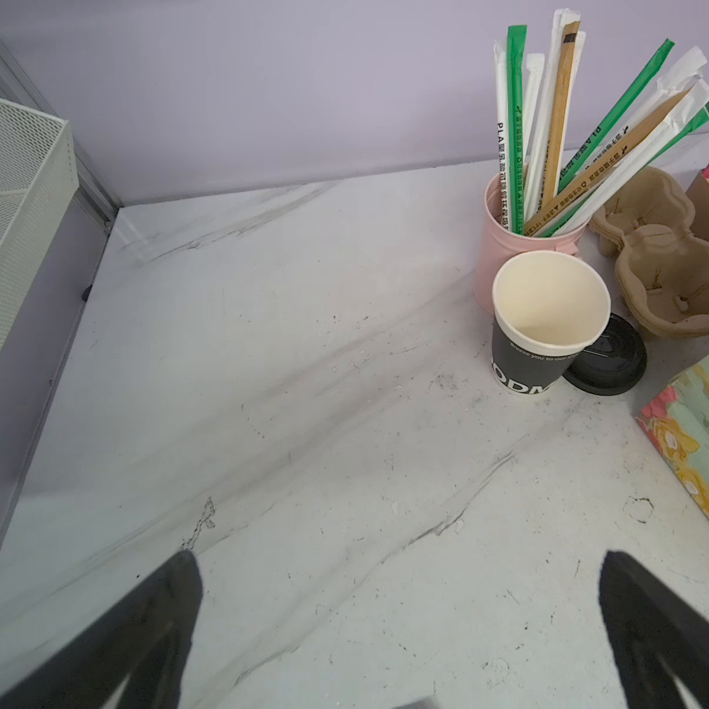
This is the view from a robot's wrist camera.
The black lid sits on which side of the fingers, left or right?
Right
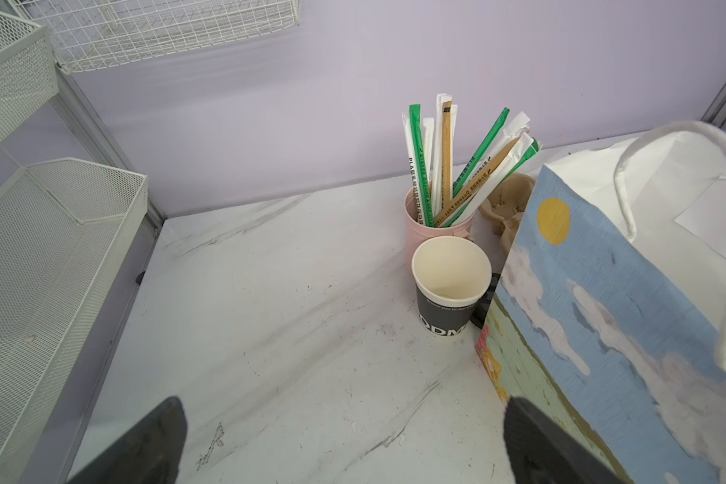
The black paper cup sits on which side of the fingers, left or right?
Right
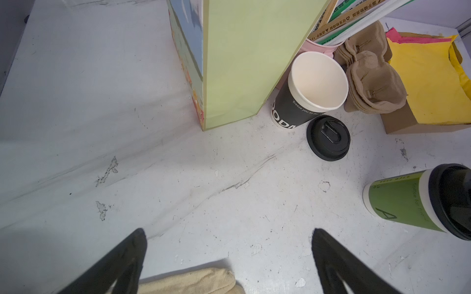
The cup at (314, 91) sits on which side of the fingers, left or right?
Right
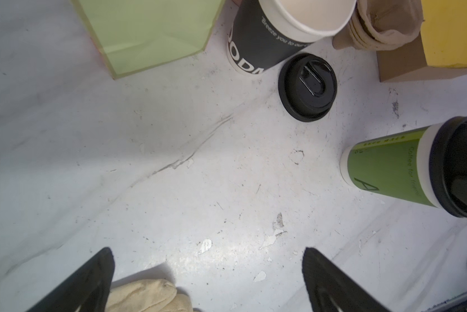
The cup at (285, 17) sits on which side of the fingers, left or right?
Right
